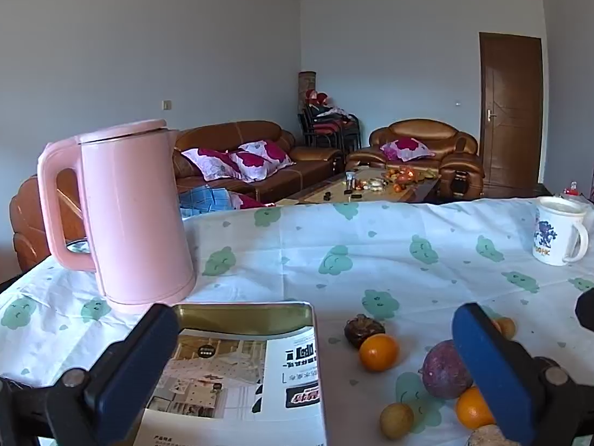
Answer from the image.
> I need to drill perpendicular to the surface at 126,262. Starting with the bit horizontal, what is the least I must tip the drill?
around 7 degrees
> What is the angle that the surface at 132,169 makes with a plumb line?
around 1 degree
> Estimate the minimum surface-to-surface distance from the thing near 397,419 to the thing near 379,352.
around 58 mm
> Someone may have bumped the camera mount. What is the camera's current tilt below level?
around 20 degrees
